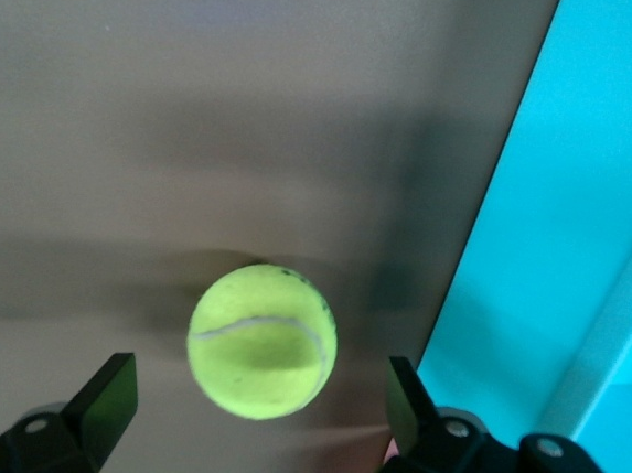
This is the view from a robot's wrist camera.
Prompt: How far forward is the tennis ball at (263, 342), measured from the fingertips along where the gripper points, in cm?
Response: 0.7 centimetres forward.

